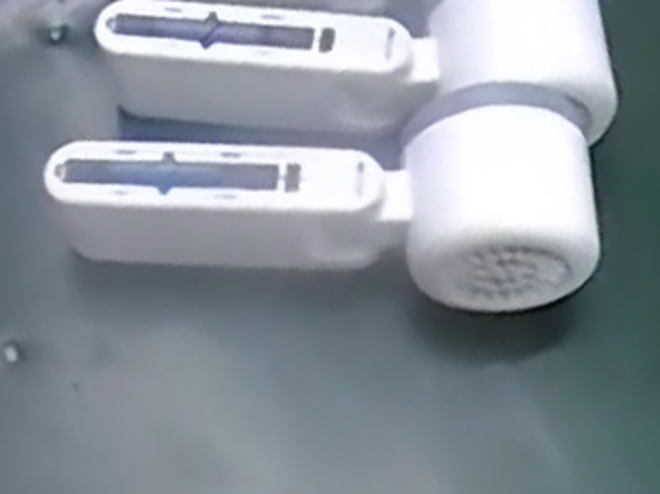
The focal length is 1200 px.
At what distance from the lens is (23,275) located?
38.3 centimetres

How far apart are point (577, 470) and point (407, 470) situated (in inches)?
2.07

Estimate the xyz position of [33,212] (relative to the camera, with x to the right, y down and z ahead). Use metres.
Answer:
(-0.096, -0.011, 0.387)

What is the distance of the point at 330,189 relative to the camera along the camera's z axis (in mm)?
364

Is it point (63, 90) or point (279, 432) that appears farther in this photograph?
point (63, 90)

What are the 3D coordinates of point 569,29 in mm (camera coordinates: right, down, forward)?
(77, -70, 391)

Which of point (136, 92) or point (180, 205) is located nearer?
point (180, 205)

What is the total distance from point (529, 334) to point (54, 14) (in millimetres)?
205

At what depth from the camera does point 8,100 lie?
0.410m

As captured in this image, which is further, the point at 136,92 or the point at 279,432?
the point at 136,92

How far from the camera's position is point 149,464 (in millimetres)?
365

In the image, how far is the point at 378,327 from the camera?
38.5 cm

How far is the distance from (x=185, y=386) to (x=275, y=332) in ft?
0.109

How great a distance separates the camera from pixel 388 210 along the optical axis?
1.206ft

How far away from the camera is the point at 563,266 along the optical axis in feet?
1.193

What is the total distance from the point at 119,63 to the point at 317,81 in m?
0.066

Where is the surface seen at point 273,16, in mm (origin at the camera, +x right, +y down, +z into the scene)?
(-18, -75, 397)

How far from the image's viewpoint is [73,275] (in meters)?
0.386

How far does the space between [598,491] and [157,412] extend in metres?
0.138

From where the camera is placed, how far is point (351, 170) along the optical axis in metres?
0.366

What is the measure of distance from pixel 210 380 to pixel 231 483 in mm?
34
